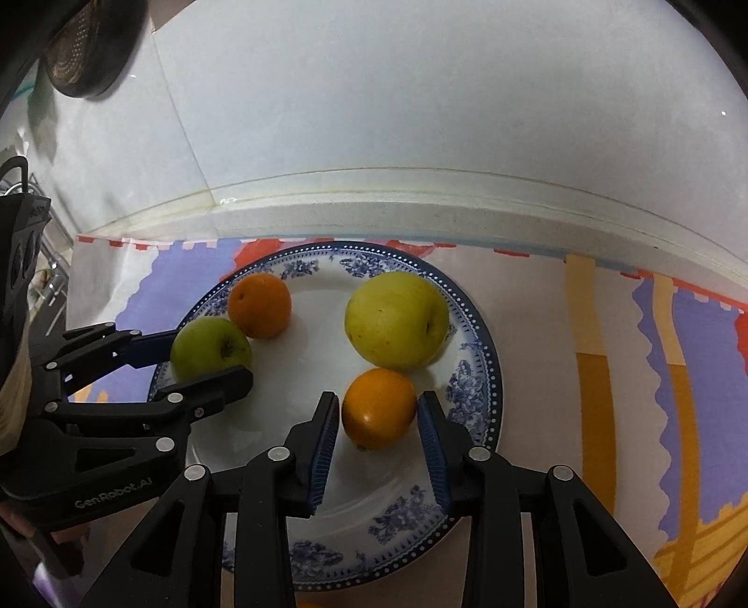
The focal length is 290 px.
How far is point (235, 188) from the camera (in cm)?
21.5
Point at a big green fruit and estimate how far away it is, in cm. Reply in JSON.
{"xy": [396, 315], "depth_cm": 12.2}
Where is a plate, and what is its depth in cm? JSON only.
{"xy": [377, 518], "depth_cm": 10.0}
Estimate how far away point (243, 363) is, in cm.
14.2
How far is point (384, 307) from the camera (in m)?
0.124
